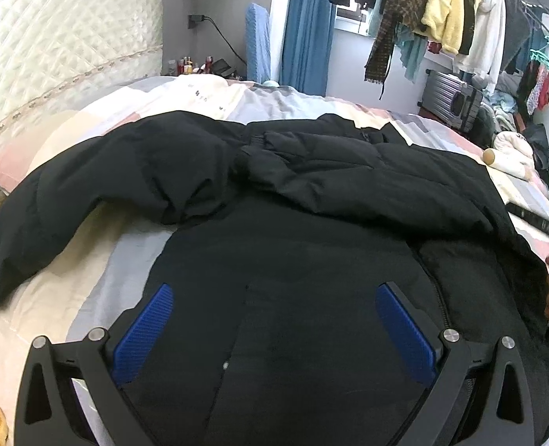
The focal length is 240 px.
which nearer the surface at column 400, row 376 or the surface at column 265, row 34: the surface at column 400, row 376
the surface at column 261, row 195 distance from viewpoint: 30 centimeters
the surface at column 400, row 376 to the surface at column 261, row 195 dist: 25 centimeters
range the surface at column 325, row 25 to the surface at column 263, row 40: 101 centimeters
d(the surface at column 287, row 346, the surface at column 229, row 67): 122 centimeters
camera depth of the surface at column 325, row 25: 142 centimeters
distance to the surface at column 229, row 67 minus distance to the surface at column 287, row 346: 83 centimeters
